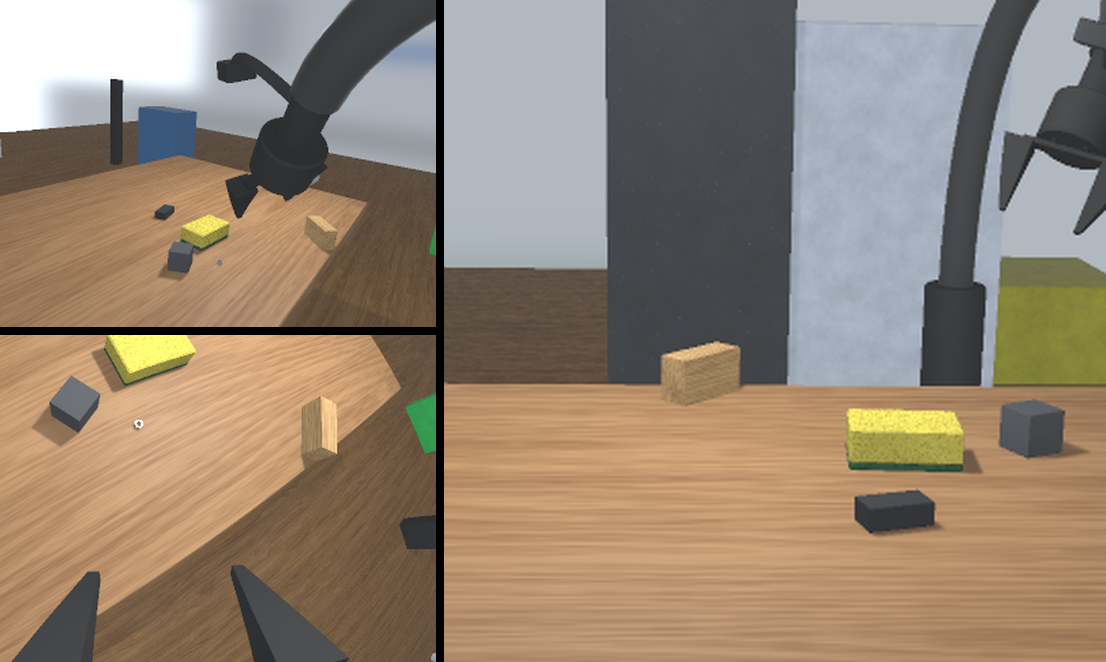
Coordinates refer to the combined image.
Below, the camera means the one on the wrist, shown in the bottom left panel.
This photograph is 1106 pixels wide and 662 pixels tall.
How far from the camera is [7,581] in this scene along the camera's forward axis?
0.278 m

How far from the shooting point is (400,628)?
1.540 m

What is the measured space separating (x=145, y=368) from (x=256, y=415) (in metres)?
0.175

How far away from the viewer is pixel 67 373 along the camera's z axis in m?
0.335

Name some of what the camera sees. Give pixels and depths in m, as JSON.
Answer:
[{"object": "sponge", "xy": [148, 349], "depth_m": 0.347}, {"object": "block", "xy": [74, 403], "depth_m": 0.297}]

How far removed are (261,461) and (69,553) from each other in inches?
10.97

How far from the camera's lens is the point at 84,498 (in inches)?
12.91

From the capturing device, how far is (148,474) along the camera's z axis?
364mm

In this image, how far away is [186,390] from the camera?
0.402m

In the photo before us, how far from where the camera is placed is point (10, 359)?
30.5 centimetres

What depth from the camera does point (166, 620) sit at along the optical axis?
3.186 ft

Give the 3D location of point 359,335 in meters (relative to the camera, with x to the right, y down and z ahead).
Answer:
(0.342, -0.365, 0.617)

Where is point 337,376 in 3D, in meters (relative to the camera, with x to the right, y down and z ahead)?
(0.237, -0.228, 0.547)
